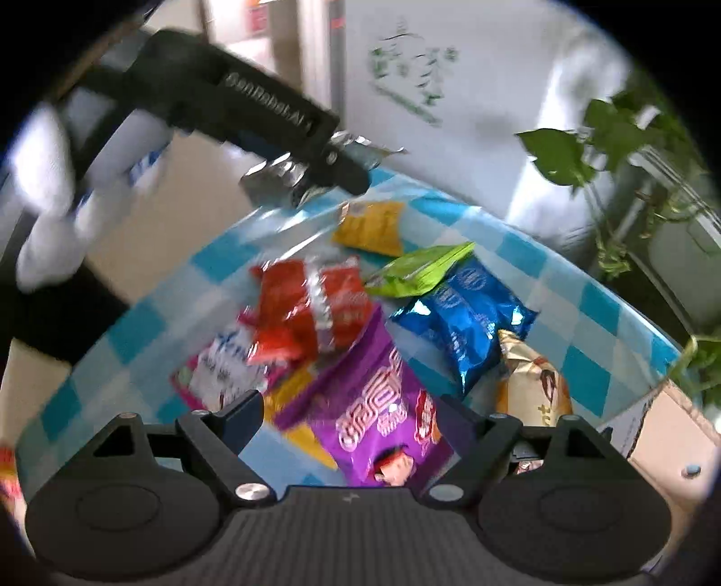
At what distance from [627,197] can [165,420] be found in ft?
2.180

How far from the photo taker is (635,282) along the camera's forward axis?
460 millimetres

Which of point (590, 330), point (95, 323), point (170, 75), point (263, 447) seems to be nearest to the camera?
point (170, 75)

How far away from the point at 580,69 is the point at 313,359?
356 mm

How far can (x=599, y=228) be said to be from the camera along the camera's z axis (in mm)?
465

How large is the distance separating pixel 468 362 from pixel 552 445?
0.149 metres

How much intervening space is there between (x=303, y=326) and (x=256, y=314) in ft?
0.151

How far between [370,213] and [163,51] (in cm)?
26.2

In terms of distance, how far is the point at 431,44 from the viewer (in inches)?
12.76

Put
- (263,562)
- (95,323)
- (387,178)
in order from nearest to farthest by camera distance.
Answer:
1. (263,562)
2. (95,323)
3. (387,178)

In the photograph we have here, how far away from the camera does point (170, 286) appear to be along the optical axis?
0.927ft

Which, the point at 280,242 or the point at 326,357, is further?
the point at 280,242

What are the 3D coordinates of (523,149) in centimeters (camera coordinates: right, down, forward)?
(17.9, -16.4, 28.5)

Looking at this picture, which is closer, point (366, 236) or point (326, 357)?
point (326, 357)

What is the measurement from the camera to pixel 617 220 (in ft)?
1.361

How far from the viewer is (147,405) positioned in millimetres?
216

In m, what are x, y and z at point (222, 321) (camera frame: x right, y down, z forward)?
(-0.103, 0.010, 0.259)

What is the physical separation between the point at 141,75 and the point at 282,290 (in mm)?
170

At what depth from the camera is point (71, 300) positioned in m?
0.279

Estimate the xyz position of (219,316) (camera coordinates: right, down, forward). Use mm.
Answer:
(-107, 6, 262)

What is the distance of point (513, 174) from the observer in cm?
31.5

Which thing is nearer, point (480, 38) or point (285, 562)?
point (285, 562)

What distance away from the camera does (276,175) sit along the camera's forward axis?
164mm
